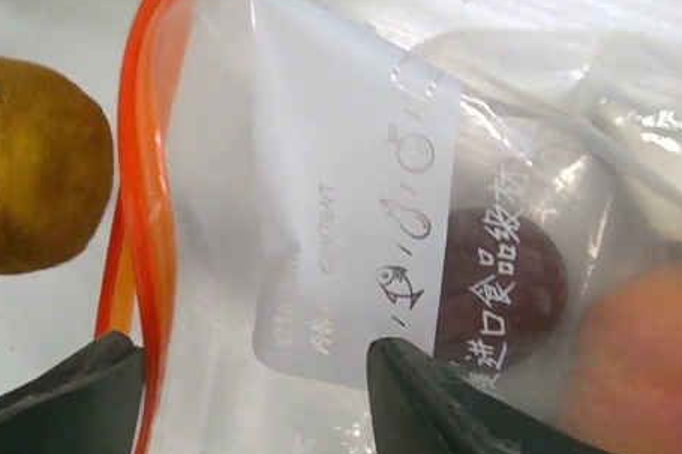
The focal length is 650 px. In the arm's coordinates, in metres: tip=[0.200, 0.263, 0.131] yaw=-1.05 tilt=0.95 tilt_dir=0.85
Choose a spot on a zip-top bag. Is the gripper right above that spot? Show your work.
Zip-top bag: at (338, 212)
Spot straight below the gripper: (289, 338)
Error right in the image ≈ 0.015 m
Error up in the image ≈ 0.033 m
Image right, in the arm's axes = (cos(yaw), sin(yaw)) = (cos(-1.05), sin(-1.05)) = (0.498, -0.867)
Image up, in the arm's axes = (-sin(yaw), cos(yaw)) = (0.867, 0.498)
Move = error right · image right + error up · image up = 0.015 · (0.498, -0.867) + 0.033 · (0.867, 0.498) = (0.036, 0.003) m
Target = tip + move = (0.200, 0.263) + (0.036, 0.003) = (0.236, 0.266) m
Length of the move = √(0.036² + 0.003²) = 0.036 m
Lined up (within 0.02 m)? 0.036 ≥ 0.02, so no
